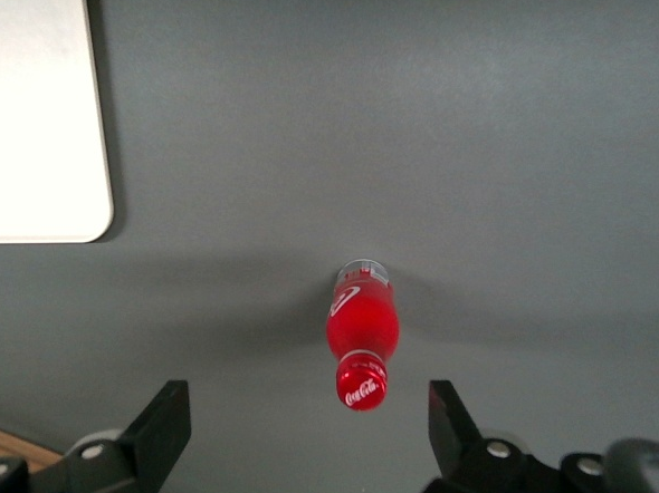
<question>I want to know how far the spot at pixel 256,278 is from the camera. Roughly is fine. Use a full sentence.</question>
<answer>Measured from the camera, the spot at pixel 256,278 is 417 mm away.</answer>
<question>distance camera the bottle at 362,331
Roughly is fine. Use a full sentence.</question>
<answer>The bottle at 362,331 has a depth from the camera of 272 mm.</answer>
<question>Seen from the camera, which is farther off, the tray at 31,108 or the spot at pixel 115,396? Use a full sentence.</question>
<answer>Comparing how far the tray at 31,108 and the spot at pixel 115,396 are from the camera, the farther is the spot at pixel 115,396.</answer>
<question>Distance between the spot at pixel 130,298 and the tray at 31,108 please
Roughly is fine. Use a full sentence.</question>
<answer>The distance from the spot at pixel 130,298 to the tray at 31,108 is 198 mm.</answer>
